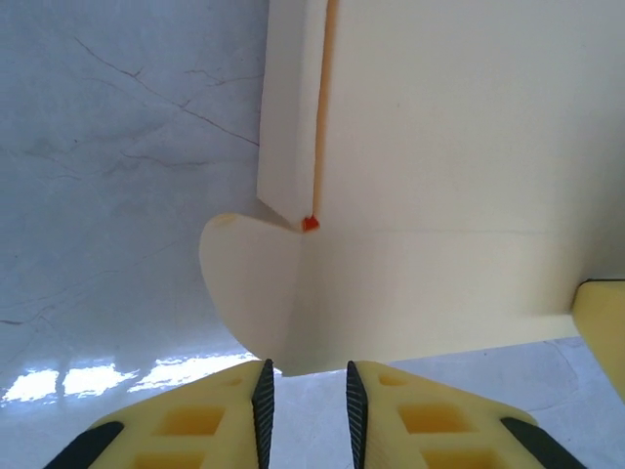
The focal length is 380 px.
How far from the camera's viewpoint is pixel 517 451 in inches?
2.10

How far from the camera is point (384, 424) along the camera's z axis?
2.48 inches

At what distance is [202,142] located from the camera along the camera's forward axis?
116 millimetres

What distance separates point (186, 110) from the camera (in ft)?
0.371

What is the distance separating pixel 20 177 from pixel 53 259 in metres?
0.023

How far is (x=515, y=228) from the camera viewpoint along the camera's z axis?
0.106m

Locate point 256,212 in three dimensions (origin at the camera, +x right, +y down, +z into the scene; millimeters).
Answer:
(-16, -8, 124)

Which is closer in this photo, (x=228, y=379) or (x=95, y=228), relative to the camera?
(x=228, y=379)

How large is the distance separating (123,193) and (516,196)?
4.33 inches

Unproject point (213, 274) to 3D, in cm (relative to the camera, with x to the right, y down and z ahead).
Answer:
(-2.9, 1.2, 11.7)

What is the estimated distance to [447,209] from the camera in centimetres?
9.7

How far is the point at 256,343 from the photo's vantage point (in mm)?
101

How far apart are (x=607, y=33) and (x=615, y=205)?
0.050 m

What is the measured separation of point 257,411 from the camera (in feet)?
0.245

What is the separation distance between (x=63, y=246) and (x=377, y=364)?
0.090 metres

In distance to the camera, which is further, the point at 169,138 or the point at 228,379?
the point at 169,138

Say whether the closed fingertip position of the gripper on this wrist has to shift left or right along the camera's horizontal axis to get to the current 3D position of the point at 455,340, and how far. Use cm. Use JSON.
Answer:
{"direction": "right", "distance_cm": 4.2}

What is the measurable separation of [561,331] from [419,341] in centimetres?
5.6

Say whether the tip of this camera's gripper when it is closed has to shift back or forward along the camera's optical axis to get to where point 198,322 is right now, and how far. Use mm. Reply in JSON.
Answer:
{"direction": "forward", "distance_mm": 30}

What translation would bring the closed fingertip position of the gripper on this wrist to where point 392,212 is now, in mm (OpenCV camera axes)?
(20, -41, 0)

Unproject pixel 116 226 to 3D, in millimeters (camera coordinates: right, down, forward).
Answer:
(-55, -3, 111)

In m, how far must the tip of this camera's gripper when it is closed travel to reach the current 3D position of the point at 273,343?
0.013

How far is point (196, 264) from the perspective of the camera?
0.120m

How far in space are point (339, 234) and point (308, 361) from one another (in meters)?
0.033

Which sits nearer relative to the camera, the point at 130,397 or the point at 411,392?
the point at 411,392
